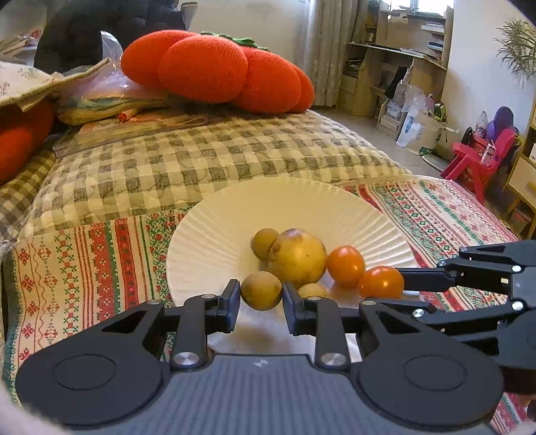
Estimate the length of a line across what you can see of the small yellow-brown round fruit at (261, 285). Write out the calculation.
Actual span ≈ 2.4 cm
Opposite edges: (261, 271), (261, 310)
Span in pixels = 310 - 271 = 39 px
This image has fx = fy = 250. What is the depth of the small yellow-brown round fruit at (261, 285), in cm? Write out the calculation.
Depth = focal length · actual span / span in pixels = 250 · 2.4 / 39 = 15.4 cm
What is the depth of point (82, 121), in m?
0.34
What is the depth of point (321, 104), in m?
2.02
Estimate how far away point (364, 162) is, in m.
0.34
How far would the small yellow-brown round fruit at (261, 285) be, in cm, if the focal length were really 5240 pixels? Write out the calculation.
Depth = focal length · actual span / span in pixels = 5240 · 2.4 / 39 = 322.5 cm
